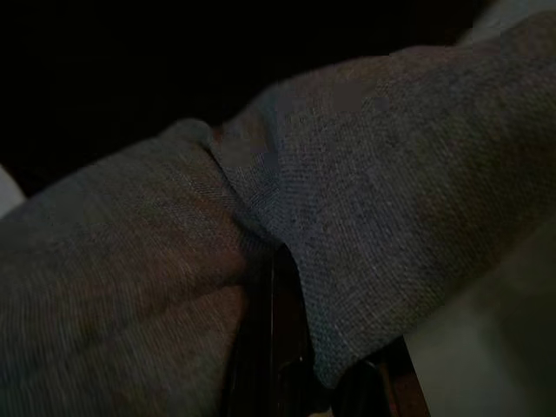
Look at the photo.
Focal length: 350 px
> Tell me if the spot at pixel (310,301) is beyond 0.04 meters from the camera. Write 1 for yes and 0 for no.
1
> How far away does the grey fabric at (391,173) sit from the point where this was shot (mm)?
64 millimeters.
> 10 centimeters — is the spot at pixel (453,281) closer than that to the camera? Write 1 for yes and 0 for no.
1
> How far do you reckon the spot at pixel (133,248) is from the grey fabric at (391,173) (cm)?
6.0 centimeters.
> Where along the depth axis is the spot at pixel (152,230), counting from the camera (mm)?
89 millimeters.
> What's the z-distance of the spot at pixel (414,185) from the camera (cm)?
6.1 centimeters.
